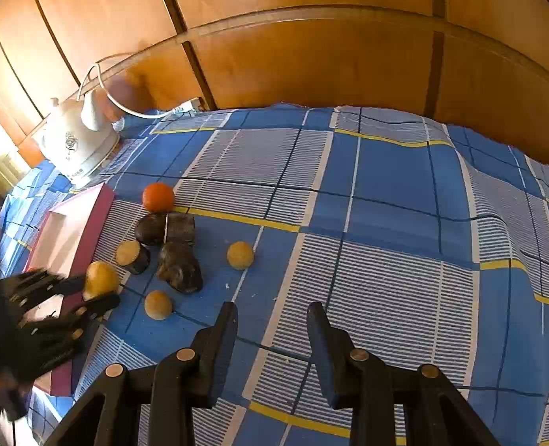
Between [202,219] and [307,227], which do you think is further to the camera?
[202,219]

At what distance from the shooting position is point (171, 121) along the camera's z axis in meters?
0.422

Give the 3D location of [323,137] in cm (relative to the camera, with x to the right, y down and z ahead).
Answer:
(6.3, -11.1, 29.5)

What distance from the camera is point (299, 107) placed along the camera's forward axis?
1.160 ft

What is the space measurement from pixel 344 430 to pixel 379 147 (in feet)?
0.967

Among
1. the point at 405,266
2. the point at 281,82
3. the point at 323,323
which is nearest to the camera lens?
the point at 323,323

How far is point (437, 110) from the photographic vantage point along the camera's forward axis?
0.952 ft

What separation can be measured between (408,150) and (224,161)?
237 mm

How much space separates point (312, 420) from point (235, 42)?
47.4cm

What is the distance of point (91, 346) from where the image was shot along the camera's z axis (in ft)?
0.599

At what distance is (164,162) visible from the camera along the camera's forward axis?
1.106 feet

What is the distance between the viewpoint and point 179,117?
0.426m

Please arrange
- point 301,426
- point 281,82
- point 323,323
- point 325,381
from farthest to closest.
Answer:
point 281,82, point 301,426, point 323,323, point 325,381

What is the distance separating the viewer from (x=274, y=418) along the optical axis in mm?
133

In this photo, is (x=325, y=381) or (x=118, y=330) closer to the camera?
(x=325, y=381)

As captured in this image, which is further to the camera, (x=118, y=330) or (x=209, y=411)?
(x=118, y=330)

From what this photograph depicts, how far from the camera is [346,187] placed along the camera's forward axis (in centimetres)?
24.4

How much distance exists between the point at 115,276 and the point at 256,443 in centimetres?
20.2

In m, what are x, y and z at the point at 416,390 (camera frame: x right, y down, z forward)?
(0.049, 0.055, 0.057)

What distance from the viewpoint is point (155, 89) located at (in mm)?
414

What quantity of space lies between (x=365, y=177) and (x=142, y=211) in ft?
0.901

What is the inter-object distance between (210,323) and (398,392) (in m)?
0.163

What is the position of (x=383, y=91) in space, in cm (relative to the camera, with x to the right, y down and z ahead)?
(16.6, -20.6, 30.7)
